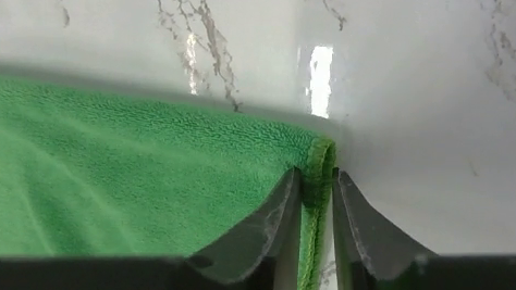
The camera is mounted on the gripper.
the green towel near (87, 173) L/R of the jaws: left
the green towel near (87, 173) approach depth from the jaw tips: 2.7 cm
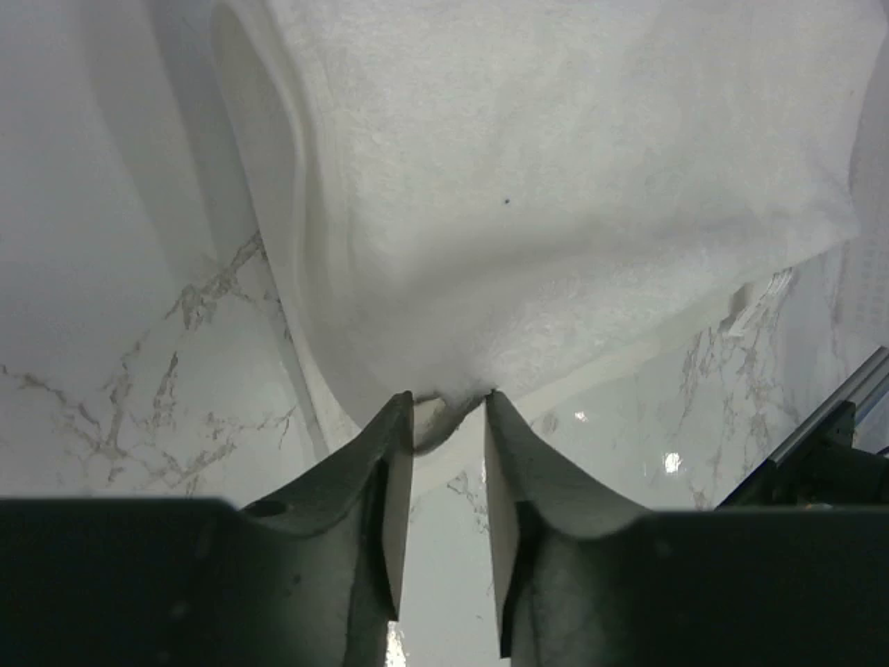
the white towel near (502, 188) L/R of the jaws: right
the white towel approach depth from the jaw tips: 9.7 cm
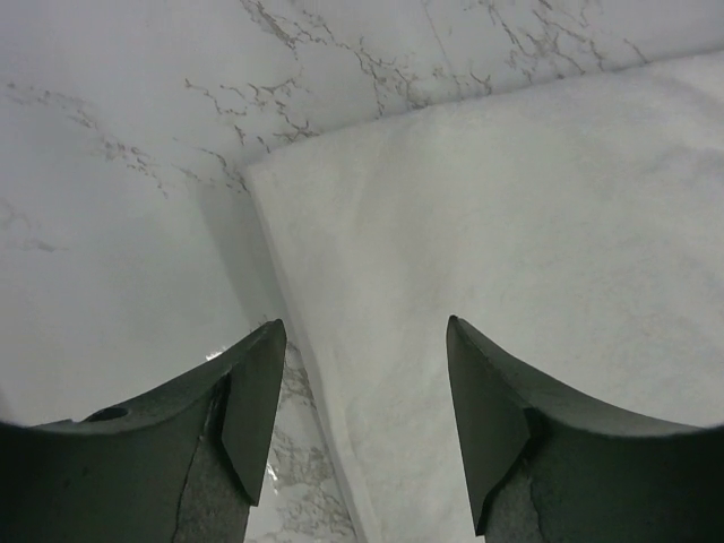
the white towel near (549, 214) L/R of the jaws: right
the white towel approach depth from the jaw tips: 9.9 cm
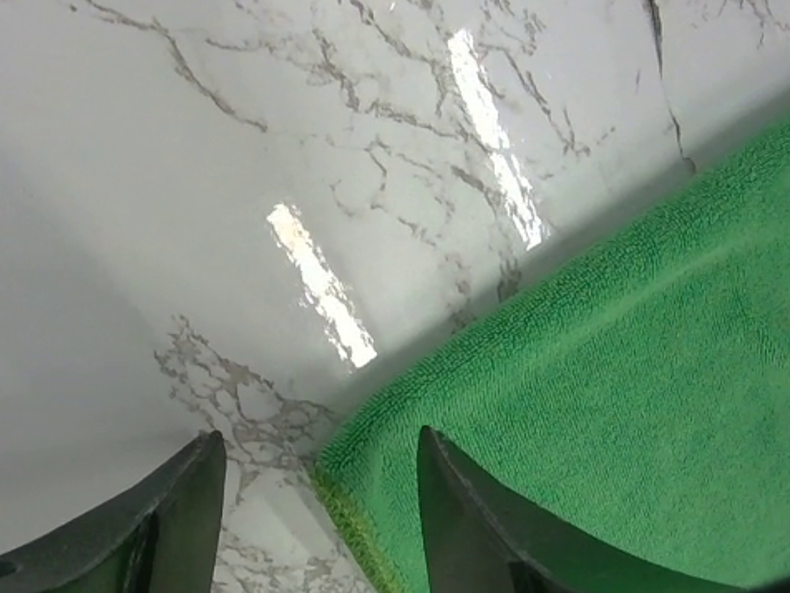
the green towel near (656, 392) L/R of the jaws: right
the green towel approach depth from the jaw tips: 4.0 cm
